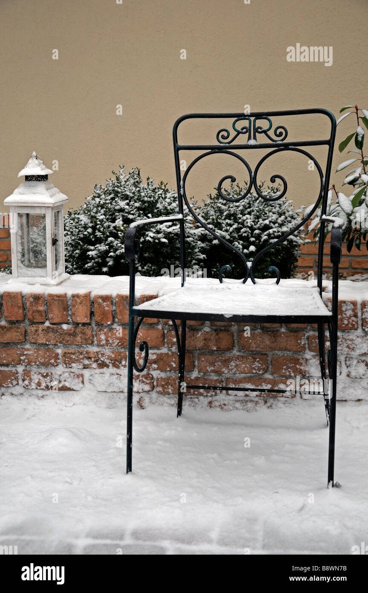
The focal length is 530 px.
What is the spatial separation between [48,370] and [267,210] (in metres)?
1.29

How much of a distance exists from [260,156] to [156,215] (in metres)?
1.24

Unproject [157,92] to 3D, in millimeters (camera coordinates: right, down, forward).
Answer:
(-165, -1254, 3271)

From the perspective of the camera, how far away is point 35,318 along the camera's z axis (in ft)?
5.81

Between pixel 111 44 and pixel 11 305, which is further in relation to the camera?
pixel 111 44

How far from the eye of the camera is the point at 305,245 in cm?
334

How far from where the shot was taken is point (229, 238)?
7.98ft

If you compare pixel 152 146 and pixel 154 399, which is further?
pixel 152 146

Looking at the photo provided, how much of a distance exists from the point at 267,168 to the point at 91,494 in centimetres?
247

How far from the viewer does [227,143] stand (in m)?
1.68

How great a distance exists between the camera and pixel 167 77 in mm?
3258

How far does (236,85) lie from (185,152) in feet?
1.95

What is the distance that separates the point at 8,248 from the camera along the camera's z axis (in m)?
3.30

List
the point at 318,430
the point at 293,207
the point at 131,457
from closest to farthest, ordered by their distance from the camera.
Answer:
the point at 131,457 → the point at 318,430 → the point at 293,207

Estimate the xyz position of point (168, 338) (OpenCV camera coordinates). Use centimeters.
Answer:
(-5, 14, 174)

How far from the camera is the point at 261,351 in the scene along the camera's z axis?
1713 millimetres

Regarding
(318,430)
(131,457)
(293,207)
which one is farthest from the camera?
(293,207)

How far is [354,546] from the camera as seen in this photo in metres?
1.07

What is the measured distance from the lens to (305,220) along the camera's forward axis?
1700mm

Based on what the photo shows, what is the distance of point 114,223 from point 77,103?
1.49 m

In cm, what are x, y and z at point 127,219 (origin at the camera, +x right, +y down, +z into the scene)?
(-24, -33, 226)

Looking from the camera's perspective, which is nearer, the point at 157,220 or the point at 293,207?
the point at 157,220

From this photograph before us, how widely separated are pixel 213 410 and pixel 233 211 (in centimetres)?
106
